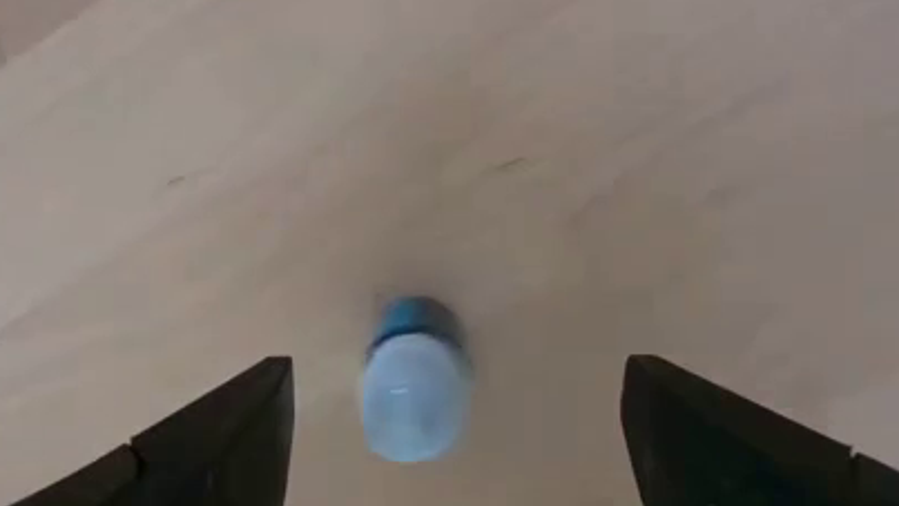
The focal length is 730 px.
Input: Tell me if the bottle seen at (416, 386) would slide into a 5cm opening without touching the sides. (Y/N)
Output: Y
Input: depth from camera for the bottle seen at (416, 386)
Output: ~12cm
